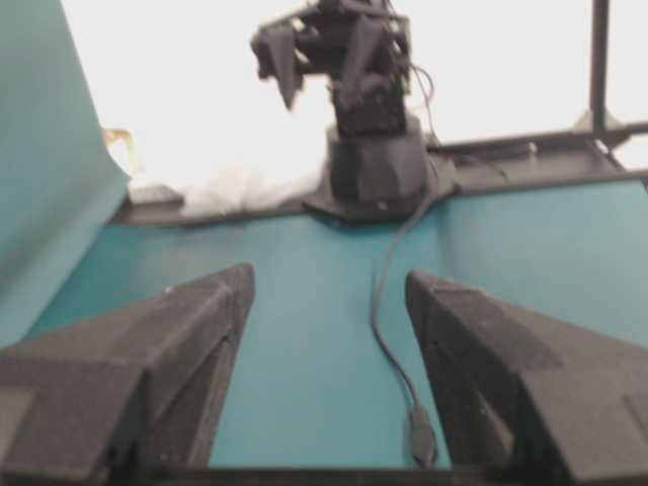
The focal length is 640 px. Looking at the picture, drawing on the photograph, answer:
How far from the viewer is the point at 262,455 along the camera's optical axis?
48.9cm

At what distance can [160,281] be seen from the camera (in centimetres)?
74.9

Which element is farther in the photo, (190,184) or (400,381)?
(190,184)

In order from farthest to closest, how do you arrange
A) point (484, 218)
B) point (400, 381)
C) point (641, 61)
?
point (641, 61)
point (484, 218)
point (400, 381)

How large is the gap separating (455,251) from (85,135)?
565 millimetres

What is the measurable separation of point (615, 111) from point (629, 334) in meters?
0.503

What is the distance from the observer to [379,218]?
0.781 m

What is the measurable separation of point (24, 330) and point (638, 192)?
0.719 meters

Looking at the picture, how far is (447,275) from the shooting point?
66.4 cm

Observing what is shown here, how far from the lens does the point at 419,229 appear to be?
2.482ft

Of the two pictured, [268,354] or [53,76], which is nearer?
[268,354]

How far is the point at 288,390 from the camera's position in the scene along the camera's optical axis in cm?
54.8

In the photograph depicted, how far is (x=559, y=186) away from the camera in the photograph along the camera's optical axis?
2.616ft

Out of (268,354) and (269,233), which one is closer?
(268,354)

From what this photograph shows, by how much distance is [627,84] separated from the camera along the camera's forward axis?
1002 mm

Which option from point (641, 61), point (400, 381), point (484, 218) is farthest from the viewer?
point (641, 61)

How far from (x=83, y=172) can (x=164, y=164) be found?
0.500 ft

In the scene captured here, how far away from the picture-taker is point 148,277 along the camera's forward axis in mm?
761

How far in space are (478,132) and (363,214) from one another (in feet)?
1.193

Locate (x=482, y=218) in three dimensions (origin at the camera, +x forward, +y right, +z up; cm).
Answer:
(75.9, 20.0, 2.4)

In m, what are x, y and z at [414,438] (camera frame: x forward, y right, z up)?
(0.469, 0.074, -0.146)

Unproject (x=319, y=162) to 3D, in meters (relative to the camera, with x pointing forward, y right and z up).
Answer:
(0.903, 0.009, 0.107)

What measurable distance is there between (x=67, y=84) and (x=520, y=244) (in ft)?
2.136
